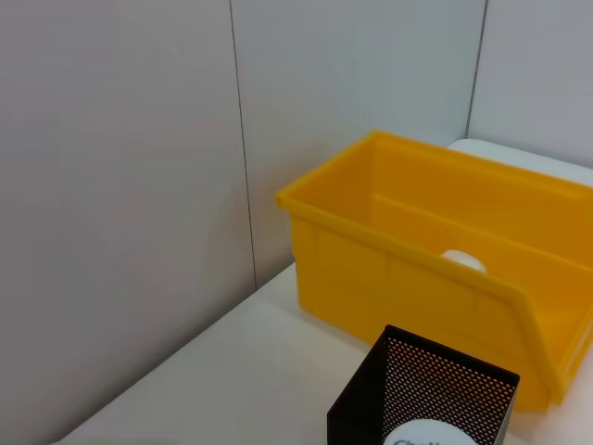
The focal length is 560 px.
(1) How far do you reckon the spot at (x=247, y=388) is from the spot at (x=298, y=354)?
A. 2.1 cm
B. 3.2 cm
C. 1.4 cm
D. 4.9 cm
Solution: D. 4.9 cm
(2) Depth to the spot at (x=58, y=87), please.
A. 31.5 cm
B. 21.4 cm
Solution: A. 31.5 cm
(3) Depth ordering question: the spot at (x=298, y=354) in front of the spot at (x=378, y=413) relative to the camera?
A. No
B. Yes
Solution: A. No
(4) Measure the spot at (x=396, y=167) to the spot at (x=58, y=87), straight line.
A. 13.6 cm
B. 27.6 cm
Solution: B. 27.6 cm
